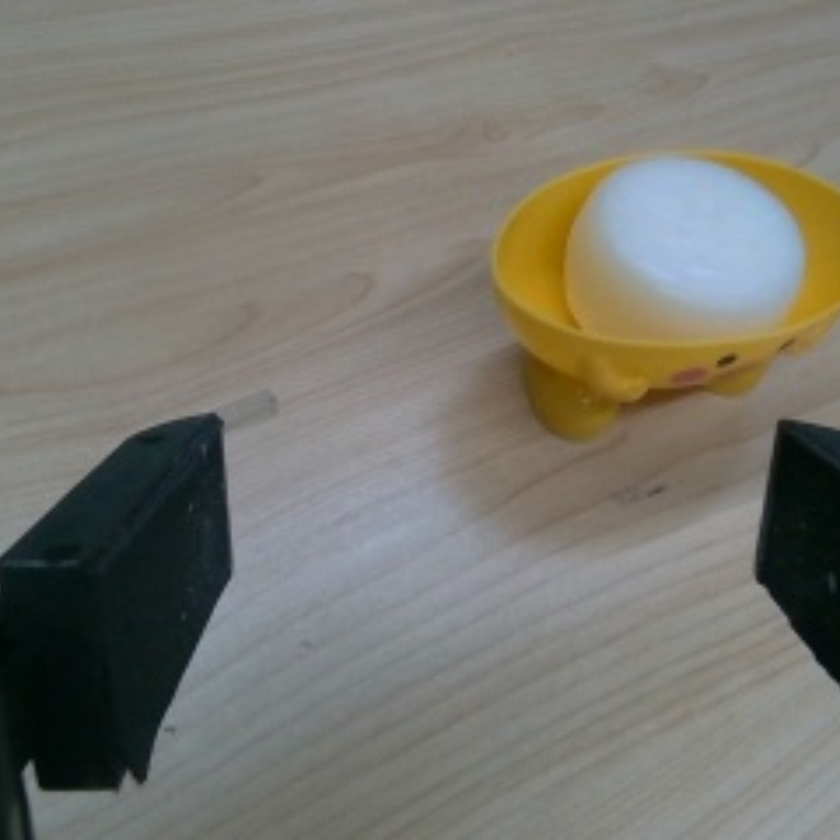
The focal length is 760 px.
Q1. is the white ball thinner than 0.03 m across
A1. No

Q2. depth from camera for the yellow bowl
A2. Around 0.207 m

